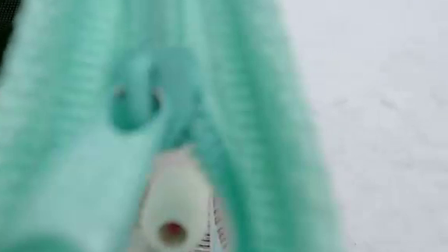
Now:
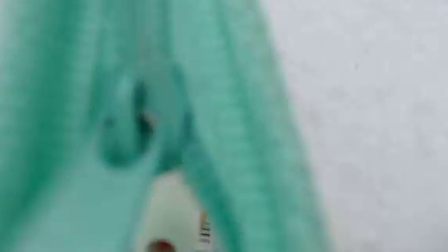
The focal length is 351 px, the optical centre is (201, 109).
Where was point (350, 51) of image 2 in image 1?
[401, 240]
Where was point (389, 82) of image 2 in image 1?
out of view
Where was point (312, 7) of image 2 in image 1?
[352, 181]
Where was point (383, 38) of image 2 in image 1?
[440, 228]
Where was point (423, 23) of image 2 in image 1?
out of view
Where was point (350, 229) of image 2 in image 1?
out of view
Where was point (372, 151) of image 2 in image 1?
out of view
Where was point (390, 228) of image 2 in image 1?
out of view
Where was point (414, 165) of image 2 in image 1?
out of view
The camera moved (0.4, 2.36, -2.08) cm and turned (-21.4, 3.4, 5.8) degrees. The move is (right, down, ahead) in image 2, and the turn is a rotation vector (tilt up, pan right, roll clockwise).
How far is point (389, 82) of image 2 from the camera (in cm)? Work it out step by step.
Match in image 1: out of view, so can't triangulate
Depth ≈ 23.8 cm
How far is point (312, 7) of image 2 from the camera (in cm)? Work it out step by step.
Match in image 1: (352, 181)
Lens distortion: small
Corrected for the turn = (352, 181) rotated by (21.4, -3.4, -5.8) degrees = (328, 34)
Shift in y = 34 − 7 = 27 px
Pixels from centre = 34 − 109 = -75 px
Depth = (focal length × move down − pixels from centre × move ahead) / shift = (351 × 2.36 − (-75) × (-2.08)) / 27 = (828.36 − 156) / 27 = 672.36 / 27 = 24.9 cm
